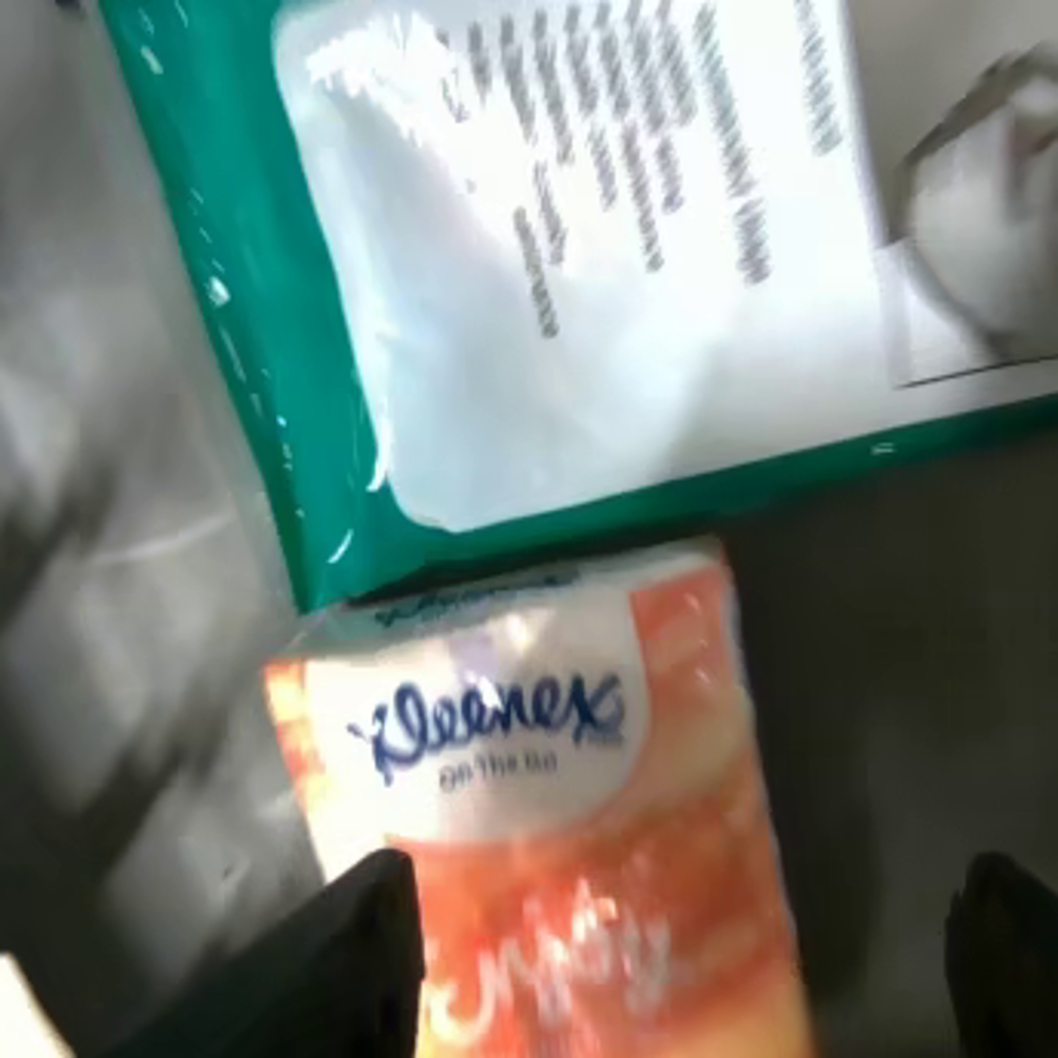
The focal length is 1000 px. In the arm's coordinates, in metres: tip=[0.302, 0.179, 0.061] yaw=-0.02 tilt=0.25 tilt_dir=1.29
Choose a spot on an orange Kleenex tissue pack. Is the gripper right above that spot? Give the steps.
Orange Kleenex tissue pack: at (533, 804)
Where the gripper would land: (661, 833)
Error right in the image ≈ -0.013 m
Error up in the image ≈ 0.005 m
Image right, in the arm's axes = (cos(yaw), sin(yaw)) = (cos(-0.02), sin(-0.02)) = (1.000, -0.020)
Image up, in the arm's axes = (-sin(yaw), cos(yaw)) = (0.020, 1.000)
Move = error right × image right + error up × image up = -0.013 × (1.000, -0.020) + 0.005 × (0.020, 1.000) = (-0.013, 0.005) m
Goal = tip + move = (0.302, 0.179) + (-0.013, 0.005) = (0.289, 0.184) m
Length of the move = √((-0.013)² + 0.005²) = 0.014 m
Lined up (within 0.02 m)? 0.014 < 0.02, so yes
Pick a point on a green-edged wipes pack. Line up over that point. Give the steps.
Green-edged wipes pack: at (702, 247)
Where the gripper would land: (661, 833)
Error right in the image ≈ 0.006 m
Error up in the image ≈ 0.063 m
Image right, in the arm's axes = (cos(yaw), sin(yaw)) = (cos(-0.02), sin(-0.02)) = (1.000, -0.020)
Image up, in the arm's axes = (-sin(yaw), cos(yaw)) = (0.020, 1.000)
Move = error right × image right + error up × image up = 0.006 × (1.000, -0.020) + 0.063 × (0.020, 1.000) = (0.007, 0.063) m
Goal = tip + move = (0.302, 0.179) + (0.007, 0.063) = (0.309, 0.242) m
Length of the move = √(0.007² + 0.063²) = 0.063 m
Lined up before the move (within 0.02 m)? 0.063 ≥ 0.02, so no
